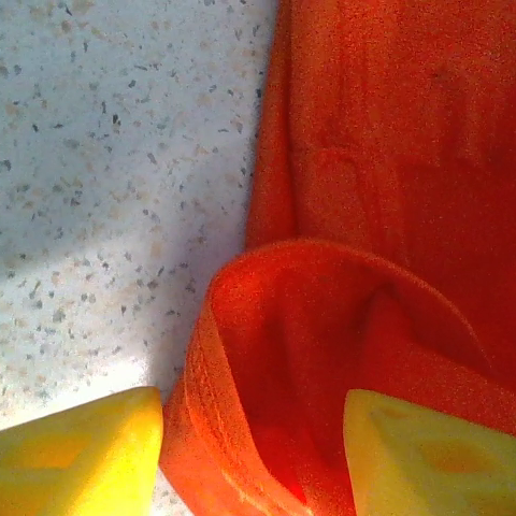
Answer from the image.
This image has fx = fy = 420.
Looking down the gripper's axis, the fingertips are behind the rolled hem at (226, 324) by 35 mm.
